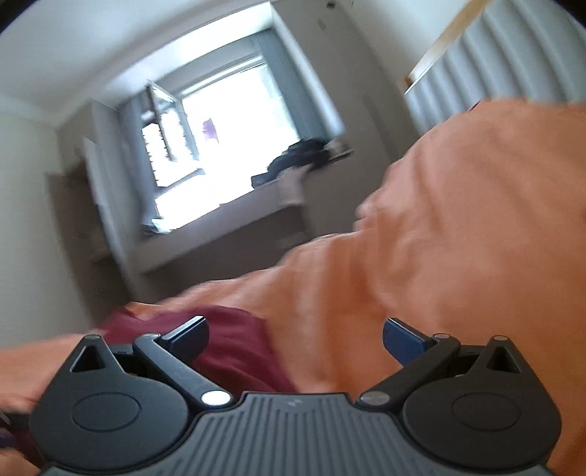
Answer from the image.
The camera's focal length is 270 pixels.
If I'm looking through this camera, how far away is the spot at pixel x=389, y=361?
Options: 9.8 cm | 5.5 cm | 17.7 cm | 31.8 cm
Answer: 17.7 cm
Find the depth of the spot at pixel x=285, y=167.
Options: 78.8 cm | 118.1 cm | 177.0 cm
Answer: 177.0 cm
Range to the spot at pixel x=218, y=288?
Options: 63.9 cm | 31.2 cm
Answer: 63.9 cm
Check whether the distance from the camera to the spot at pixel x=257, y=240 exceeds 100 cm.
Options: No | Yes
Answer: Yes
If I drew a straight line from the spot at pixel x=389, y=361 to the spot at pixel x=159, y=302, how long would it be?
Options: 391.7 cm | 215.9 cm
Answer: 215.9 cm
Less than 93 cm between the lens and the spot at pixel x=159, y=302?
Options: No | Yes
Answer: No
